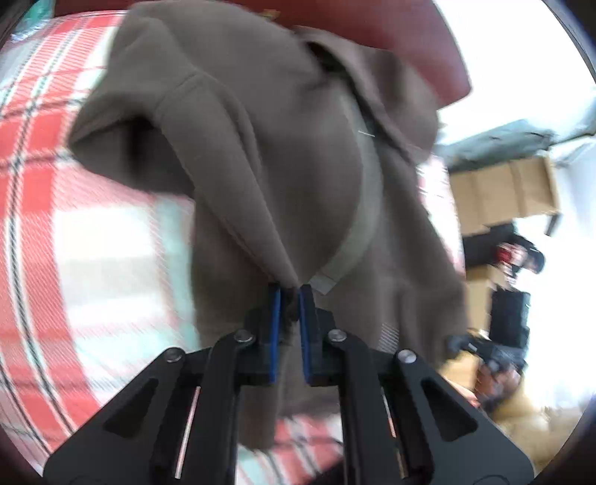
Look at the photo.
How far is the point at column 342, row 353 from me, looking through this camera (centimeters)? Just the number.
7

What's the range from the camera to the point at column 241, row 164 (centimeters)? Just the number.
12

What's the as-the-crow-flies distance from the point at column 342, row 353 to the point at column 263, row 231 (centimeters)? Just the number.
7

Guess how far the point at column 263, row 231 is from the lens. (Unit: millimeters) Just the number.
116

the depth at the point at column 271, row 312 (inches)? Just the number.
4

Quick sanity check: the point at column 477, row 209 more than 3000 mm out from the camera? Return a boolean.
False

